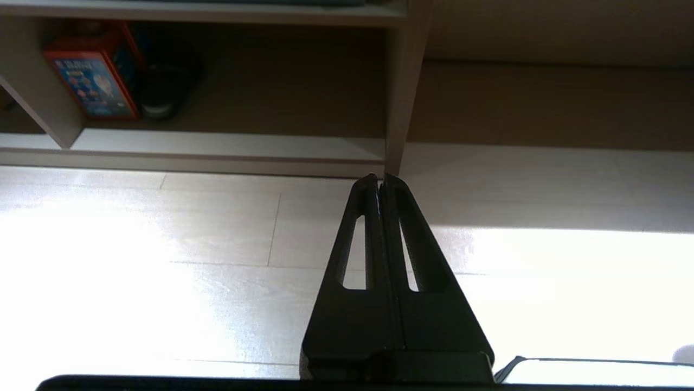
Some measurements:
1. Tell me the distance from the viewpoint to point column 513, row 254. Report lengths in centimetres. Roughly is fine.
81 cm
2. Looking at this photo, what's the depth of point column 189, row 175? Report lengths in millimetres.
923 mm
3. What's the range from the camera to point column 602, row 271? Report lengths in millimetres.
783 mm
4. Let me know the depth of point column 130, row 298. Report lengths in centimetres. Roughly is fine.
74 cm
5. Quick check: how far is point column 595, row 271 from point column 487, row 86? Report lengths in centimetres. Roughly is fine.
63 cm
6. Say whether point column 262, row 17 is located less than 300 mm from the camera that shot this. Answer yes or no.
No
